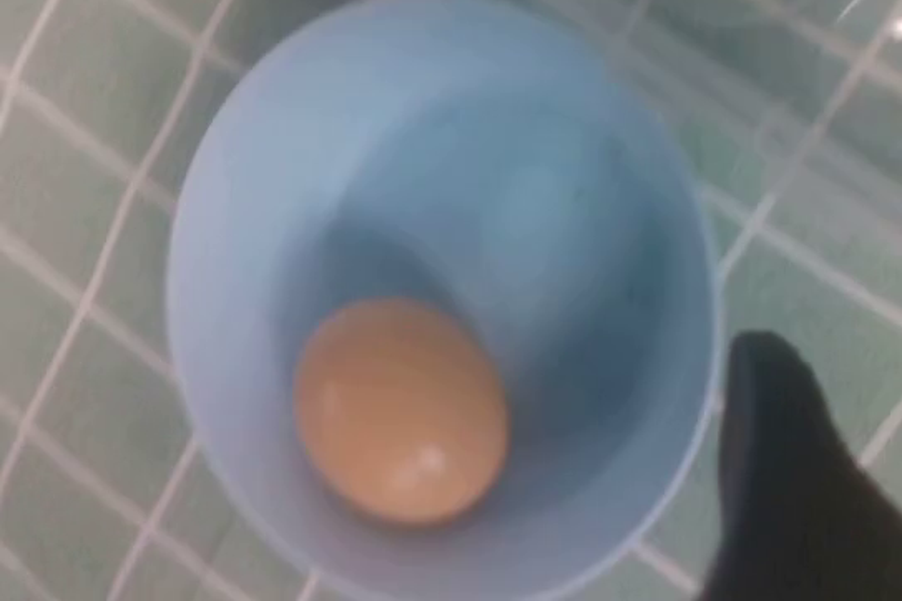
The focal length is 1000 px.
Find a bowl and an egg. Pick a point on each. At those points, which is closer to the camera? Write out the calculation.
Bowl: at (437, 151), depth ≈ 25.3 cm
Egg: at (401, 397), depth ≈ 21.7 cm
Comparison: 21.7 < 25.3
Closer: egg
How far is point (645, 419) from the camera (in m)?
0.23
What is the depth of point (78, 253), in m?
0.29
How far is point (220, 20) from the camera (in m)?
0.27
